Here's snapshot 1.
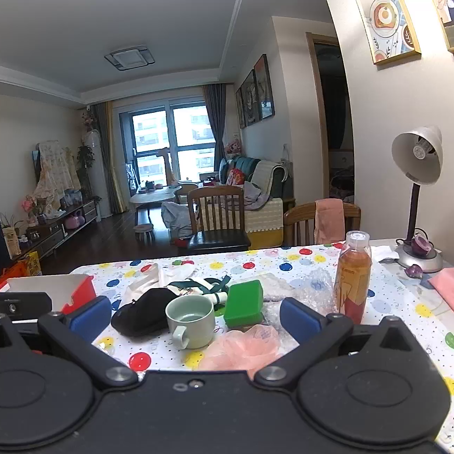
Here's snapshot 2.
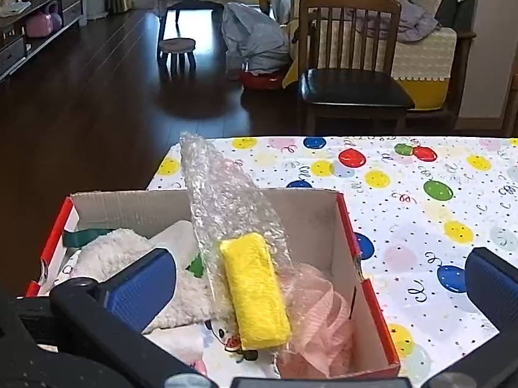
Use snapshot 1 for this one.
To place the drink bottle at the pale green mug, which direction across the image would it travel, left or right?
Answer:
Left.
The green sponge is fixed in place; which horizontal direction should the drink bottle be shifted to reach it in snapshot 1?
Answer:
Left.
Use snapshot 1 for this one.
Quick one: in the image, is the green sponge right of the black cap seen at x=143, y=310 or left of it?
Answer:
Right.
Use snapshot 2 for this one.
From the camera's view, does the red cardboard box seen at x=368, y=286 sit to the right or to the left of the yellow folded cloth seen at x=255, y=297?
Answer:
Right.
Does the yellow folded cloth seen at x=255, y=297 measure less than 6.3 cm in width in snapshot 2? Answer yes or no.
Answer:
Yes.
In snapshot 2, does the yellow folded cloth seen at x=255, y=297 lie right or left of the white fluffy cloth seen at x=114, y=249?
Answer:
Right.
